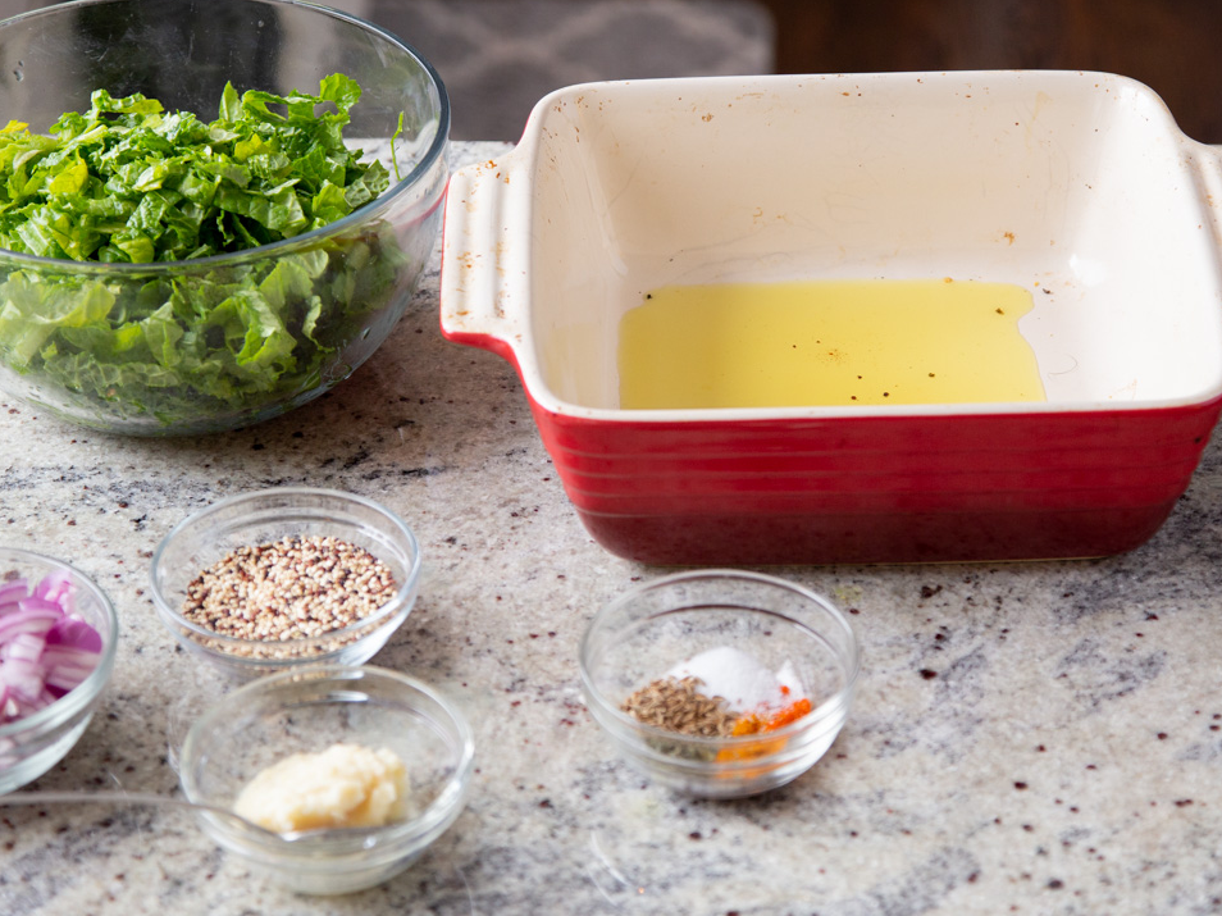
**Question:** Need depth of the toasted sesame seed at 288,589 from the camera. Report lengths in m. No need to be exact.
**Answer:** 0.71

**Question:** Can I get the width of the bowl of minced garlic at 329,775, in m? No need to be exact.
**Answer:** 0.09

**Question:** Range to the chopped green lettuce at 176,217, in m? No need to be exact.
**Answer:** 0.75

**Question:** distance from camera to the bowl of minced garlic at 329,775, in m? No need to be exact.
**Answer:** 0.63

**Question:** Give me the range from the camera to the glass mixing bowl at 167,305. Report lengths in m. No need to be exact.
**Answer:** 0.73

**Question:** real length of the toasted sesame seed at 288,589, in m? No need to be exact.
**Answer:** 0.07

